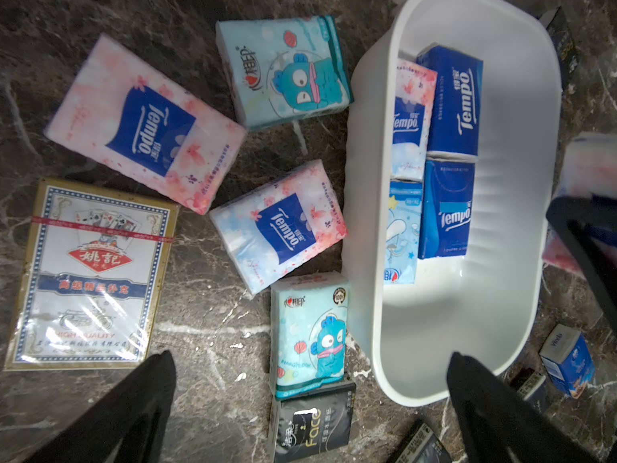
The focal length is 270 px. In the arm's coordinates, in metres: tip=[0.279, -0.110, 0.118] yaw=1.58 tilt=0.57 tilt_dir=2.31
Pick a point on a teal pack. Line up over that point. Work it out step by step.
Teal pack: pixel (309, 300)
Going straight down, the gripper lands at: (262, 293)
Error right in the picture ~ 0.030 m
Error up in the picture ~ -0.008 m
Picture right, in the arm's axes = (cos(yaw), sin(yaw)) = (cos(1.58), sin(1.58)) = (-0.009, 1.000)
Picture up, in the arm's axes = (-sin(yaw), cos(yaw)) = (-1.000, -0.009)
Move = error right * picture right + error up * picture up = 0.030 * (-0.009, 1.000) + (-0.008) * (-1.000, -0.009) = (0.008, 0.030) m
New position = tip + move = (0.279, -0.110) + (0.008, 0.030) = (0.287, -0.080) m
Length of the move = sqrt(0.008**2 + 0.030**2) = 0.031 m
Lined up before the move (within 0.02 m)? 0.031 >= 0.02, so no
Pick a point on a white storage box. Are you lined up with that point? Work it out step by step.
White storage box: pixel (466, 306)
Going straight down, the gripper lands at: (262, 293)
Error right in the picture ~ 0.197 m
Error up in the picture ~ -0.047 m
Picture right, in the arm's axes = (cos(yaw), sin(yaw)) = (cos(1.58), sin(1.58)) = (-0.009, 1.000)
Picture up, in the arm's axes = (-sin(yaw), cos(yaw)) = (-1.000, -0.009)
Move = error right * picture right + error up * picture up = 0.197 * (-0.009, 1.000) + (-0.047) * (-1.000, -0.009) = (0.045, 0.197) m
New position = tip + move = (0.279, -0.110) + (0.045, 0.197) = (0.324, 0.087) m
Length of the move = sqrt(0.045**2 + 0.197**2) = 0.202 m
Lined up (within 0.02 m)? 0.202 >= 0.02, so no
